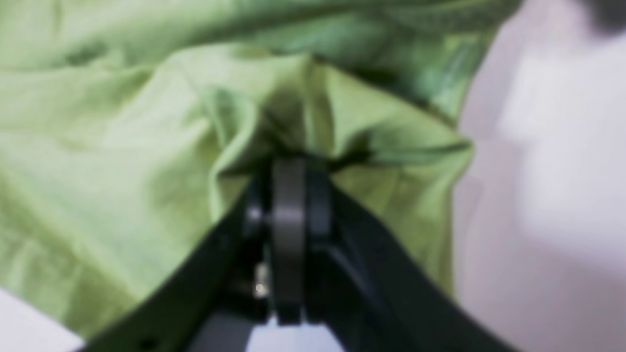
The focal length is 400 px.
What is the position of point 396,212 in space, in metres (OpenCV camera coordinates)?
(0.023, 0.010, 0.109)

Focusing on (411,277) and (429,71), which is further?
(429,71)

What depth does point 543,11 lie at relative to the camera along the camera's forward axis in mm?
101

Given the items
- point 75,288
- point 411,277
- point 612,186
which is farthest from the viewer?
point 75,288

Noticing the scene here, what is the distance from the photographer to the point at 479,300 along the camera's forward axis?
0.109 meters

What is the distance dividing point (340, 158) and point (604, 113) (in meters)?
0.064

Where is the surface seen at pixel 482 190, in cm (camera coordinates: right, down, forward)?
(4.5, 0.4, 10.7)

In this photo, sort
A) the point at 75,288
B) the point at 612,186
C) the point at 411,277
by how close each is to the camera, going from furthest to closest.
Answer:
the point at 75,288, the point at 612,186, the point at 411,277

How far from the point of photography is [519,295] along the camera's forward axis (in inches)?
4.20

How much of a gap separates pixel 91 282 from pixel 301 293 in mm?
104

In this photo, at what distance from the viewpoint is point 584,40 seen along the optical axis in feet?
0.324

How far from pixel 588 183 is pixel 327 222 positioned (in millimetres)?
67

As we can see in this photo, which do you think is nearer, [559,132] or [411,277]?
[411,277]

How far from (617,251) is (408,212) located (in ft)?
0.169

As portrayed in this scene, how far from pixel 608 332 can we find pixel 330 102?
0.308 feet

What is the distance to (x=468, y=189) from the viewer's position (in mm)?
107

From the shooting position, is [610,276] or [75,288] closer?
[610,276]

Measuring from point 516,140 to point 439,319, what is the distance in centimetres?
6.2

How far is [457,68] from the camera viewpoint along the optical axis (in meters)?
0.106

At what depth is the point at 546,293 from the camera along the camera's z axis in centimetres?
10.5

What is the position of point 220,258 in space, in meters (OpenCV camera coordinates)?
(-0.018, 0.017, 0.077)

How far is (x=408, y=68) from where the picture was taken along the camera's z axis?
110 millimetres

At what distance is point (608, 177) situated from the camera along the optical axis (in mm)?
99
